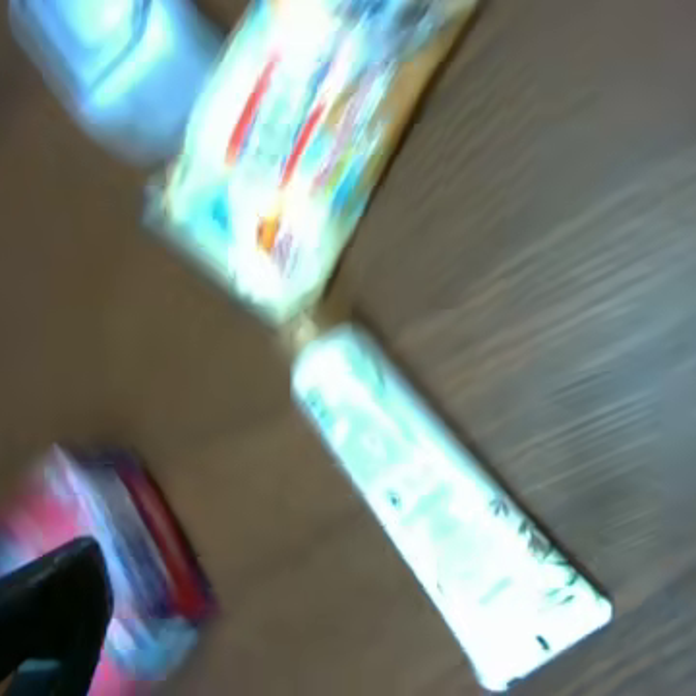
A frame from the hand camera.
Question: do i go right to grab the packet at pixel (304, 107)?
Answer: no

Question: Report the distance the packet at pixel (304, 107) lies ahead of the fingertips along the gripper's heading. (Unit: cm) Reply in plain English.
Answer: Approx. 31.0 centimetres.

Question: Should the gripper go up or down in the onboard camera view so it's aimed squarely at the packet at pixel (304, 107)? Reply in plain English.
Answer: I'd say up.

